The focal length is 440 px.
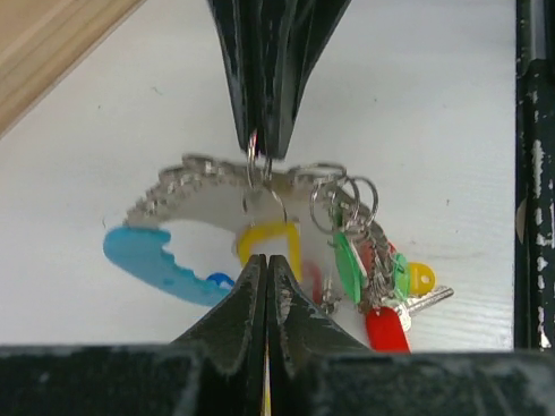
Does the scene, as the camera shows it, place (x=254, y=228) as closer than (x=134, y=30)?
Yes

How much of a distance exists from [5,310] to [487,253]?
35.7 centimetres

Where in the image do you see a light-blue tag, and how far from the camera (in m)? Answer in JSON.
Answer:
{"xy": [148, 259], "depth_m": 0.195}

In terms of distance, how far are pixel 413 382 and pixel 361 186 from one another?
0.305 metres

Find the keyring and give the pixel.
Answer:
(254, 146)

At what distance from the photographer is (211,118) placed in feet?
1.260

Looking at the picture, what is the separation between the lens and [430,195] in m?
0.318

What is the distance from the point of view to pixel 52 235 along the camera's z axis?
0.361 metres

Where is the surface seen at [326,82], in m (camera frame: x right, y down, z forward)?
(0.042, -0.108, 0.379)

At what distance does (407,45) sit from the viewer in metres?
0.381

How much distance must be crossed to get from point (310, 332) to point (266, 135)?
6.6 centimetres

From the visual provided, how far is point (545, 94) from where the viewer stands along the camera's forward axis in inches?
13.15

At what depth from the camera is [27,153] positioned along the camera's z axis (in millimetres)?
406

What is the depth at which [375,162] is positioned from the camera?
33.7cm

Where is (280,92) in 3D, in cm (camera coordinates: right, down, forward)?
(0.1, -3.2, 12.3)

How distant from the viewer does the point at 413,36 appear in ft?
1.260

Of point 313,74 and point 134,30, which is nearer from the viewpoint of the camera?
point 313,74

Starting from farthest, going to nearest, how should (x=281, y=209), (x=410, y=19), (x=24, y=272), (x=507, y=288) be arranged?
(x=410, y=19) > (x=24, y=272) > (x=507, y=288) > (x=281, y=209)

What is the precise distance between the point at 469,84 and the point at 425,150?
0.072m
